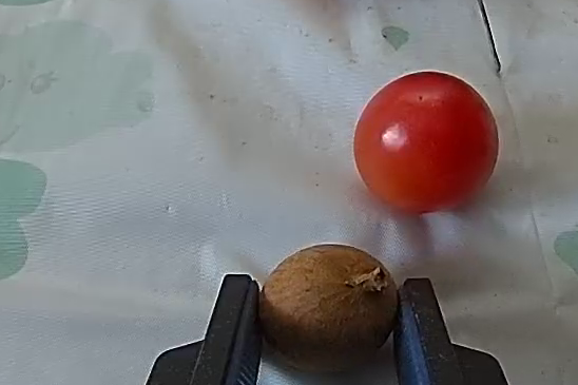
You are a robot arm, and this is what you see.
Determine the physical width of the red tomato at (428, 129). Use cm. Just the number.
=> 3.0
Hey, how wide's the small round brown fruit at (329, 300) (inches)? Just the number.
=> 0.9
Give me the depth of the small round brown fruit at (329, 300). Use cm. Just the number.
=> 10.6
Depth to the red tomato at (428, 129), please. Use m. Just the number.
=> 0.126
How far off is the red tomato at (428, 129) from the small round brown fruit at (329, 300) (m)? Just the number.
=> 0.040
